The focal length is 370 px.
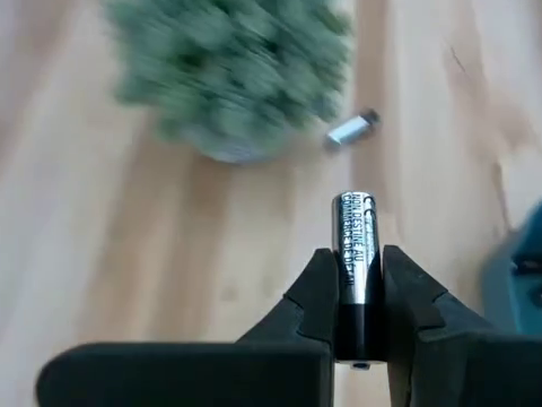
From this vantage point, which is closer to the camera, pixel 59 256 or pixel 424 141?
pixel 59 256

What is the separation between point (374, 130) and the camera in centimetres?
30.9

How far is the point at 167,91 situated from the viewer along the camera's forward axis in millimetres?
197

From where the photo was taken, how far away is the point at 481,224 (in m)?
0.27

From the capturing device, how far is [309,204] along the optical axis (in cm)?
28.1

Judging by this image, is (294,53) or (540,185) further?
(540,185)

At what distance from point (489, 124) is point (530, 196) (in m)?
0.07

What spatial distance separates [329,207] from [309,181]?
0.03 metres

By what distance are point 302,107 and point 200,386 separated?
0.609 ft

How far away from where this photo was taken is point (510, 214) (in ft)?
0.91

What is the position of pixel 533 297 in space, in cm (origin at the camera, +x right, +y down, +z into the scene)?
(19.2, 6.9, 24.6)

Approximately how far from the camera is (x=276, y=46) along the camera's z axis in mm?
201

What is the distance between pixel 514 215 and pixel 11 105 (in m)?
0.42

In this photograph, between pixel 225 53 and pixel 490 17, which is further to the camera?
pixel 490 17

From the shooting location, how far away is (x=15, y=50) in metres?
0.34

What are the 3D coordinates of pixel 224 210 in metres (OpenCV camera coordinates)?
(-0.034, 0.006, 0.278)

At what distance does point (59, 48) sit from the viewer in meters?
0.34

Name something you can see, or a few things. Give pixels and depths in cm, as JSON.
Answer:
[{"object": "black-and-silver battery", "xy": [355, 244], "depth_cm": 9.8}]
